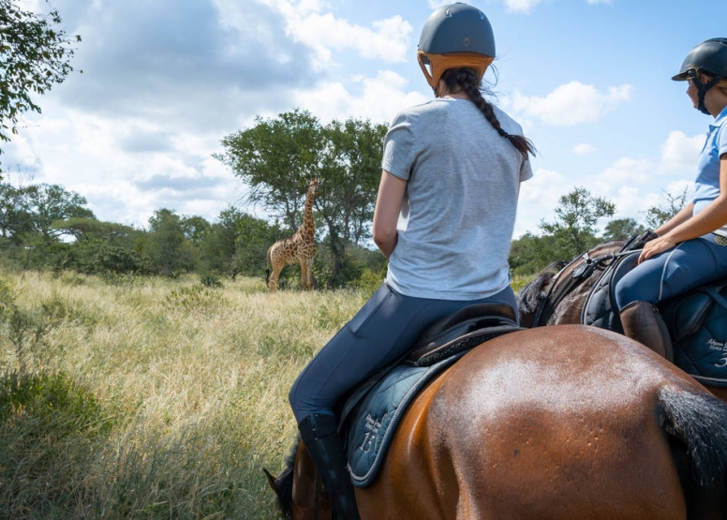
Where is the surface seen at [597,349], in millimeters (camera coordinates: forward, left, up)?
(1500, -627, -241)

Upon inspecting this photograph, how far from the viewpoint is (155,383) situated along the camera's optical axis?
4.98 meters

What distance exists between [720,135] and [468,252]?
6.20 ft

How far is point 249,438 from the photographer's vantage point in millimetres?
4008

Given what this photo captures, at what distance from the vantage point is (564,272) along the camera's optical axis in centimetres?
412

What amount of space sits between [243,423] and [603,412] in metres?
3.31

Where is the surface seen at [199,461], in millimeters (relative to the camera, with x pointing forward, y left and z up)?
(3469, 1020, -1250)

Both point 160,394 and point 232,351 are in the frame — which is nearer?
point 160,394

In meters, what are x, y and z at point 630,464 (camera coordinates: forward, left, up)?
(1.26, -0.60, -0.46)

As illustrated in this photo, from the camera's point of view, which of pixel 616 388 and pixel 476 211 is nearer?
pixel 616 388

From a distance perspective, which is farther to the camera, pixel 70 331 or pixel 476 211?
pixel 70 331

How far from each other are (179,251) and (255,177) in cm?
838

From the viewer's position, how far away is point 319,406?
2240mm

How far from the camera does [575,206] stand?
21.0 metres

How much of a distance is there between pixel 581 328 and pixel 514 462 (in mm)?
522

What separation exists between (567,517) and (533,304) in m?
2.93

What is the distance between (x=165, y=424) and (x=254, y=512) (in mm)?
1305

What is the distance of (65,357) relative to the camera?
530 centimetres

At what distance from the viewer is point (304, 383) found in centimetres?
224

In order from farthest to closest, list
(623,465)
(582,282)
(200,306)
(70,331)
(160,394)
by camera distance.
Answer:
(200,306) → (70,331) → (160,394) → (582,282) → (623,465)

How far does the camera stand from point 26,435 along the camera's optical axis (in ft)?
11.9

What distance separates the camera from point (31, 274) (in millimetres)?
13609

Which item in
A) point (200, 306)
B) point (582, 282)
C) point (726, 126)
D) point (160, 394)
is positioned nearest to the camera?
point (726, 126)
